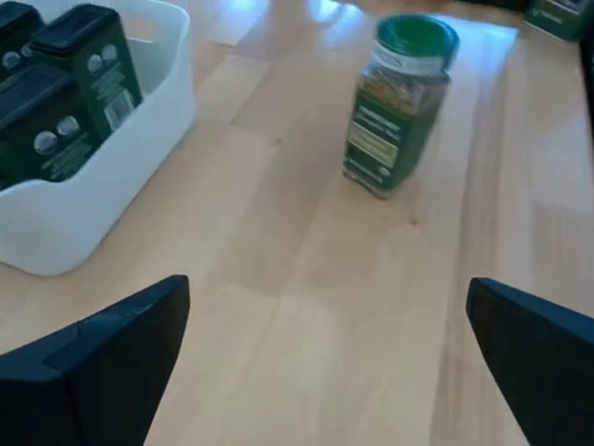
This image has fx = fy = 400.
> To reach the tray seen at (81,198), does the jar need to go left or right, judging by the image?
left
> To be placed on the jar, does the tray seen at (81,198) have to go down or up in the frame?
up
